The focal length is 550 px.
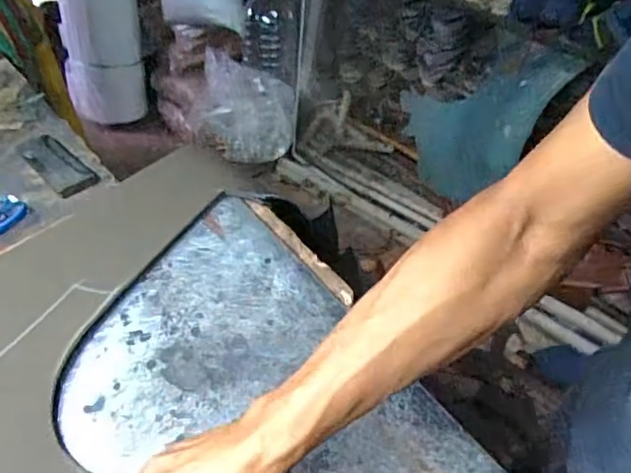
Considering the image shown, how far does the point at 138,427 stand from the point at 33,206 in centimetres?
37.4

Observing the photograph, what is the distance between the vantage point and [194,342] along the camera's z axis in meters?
0.551

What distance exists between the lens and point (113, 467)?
0.469 m

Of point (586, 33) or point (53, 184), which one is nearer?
point (53, 184)

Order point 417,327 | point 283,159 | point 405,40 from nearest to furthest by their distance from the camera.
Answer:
point 417,327
point 405,40
point 283,159

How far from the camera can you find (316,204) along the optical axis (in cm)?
193.3

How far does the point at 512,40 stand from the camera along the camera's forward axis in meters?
1.576

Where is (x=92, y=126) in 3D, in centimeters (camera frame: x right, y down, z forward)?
(-91.1, -44.8, 226.7)

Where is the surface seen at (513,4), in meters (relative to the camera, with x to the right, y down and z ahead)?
(0.534, -0.625, 1.489)

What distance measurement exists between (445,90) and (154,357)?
1.481 metres

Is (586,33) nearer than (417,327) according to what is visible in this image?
No

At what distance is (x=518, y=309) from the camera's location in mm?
364

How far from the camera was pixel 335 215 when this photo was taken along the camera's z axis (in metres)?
1.897

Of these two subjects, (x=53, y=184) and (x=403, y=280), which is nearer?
(x=403, y=280)

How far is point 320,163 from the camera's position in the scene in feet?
6.492

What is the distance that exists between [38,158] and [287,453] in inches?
24.44

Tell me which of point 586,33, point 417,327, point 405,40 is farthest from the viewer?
point 405,40

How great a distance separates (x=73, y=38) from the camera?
2096 millimetres

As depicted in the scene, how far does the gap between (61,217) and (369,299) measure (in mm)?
490

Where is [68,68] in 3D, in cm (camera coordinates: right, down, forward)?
(-96.3, -65.2, 215.9)

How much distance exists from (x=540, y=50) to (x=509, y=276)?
4.591ft

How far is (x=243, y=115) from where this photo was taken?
72.91 inches

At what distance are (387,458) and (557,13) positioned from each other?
1383 mm
